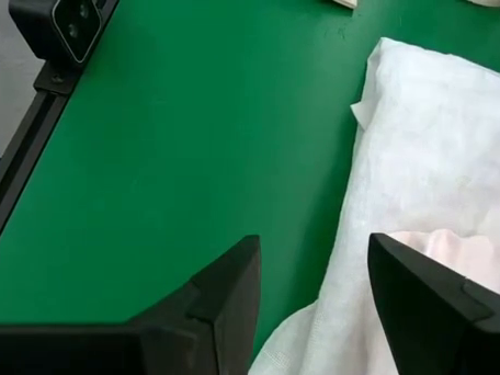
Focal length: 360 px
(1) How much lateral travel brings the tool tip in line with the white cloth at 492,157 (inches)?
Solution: I'd say 5.1 in to the right.
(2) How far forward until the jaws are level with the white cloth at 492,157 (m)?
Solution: Close to 0.128 m.
